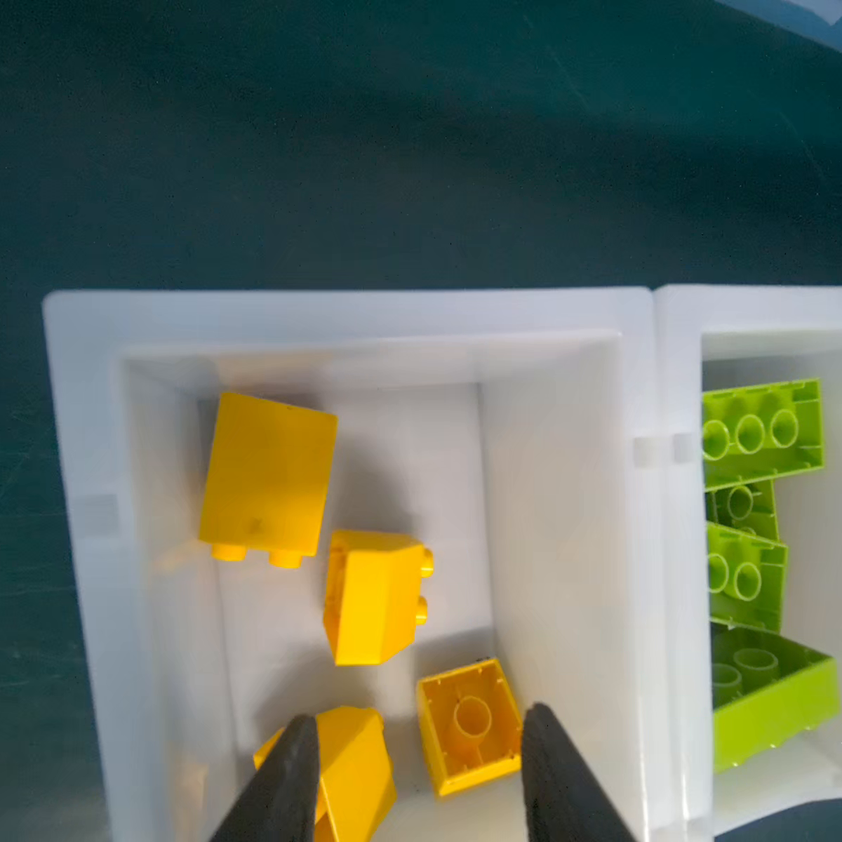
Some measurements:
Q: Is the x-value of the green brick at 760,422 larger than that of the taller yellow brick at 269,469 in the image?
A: yes
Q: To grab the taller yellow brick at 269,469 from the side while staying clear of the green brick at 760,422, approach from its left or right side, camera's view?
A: left
